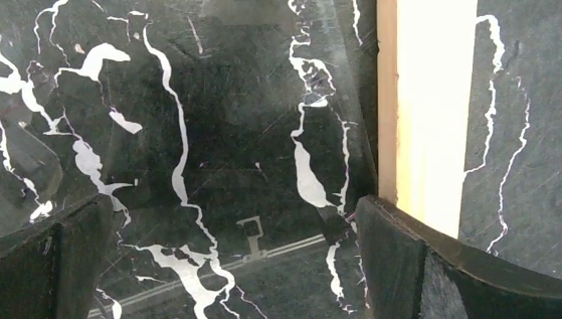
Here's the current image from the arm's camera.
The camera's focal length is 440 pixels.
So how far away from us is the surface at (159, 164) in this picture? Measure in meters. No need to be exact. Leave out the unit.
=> 0.14
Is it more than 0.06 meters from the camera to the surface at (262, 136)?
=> yes
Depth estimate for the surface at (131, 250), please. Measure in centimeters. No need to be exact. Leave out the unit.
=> 16
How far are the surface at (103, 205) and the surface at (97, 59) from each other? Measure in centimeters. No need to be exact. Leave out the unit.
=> 5
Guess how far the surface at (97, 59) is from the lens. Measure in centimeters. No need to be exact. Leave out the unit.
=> 13
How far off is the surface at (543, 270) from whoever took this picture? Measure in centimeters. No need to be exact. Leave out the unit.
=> 17
